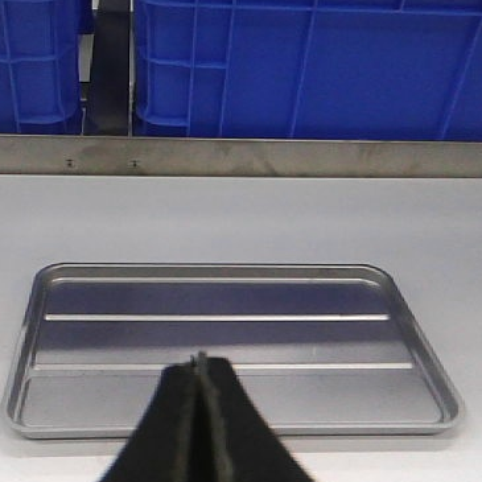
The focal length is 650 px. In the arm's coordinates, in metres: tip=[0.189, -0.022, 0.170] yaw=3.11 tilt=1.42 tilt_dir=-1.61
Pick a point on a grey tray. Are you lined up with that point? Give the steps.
Grey tray: pixel (332, 357)
Where the gripper would land, going straight down: below the image
Gap right in the image ≈ 0.081 m
Gap up in the image ≈ 0.209 m
Image right, in the arm's axes = (cos(yaw), sin(yaw)) = (cos(3.11), sin(3.11)) = (-1.000, 0.032)
Image up, in the arm's axes = (-sin(yaw), cos(yaw)) = (-0.032, -1.000)
Move = gap right × image right + gap up × image up = 0.081 × (-1.000, 0.032) + 0.209 × (-0.032, -1.000) = (-0.088, -0.206) m
Target = tip + move = (0.189, -0.022) + (-0.088, -0.206) = (0.101, -0.228) m
Length of the move = √((-0.088)² + (-0.206)²) = 0.224 m
Lined up (within 0.02 m)? 0.224 ≥ 0.02, so no
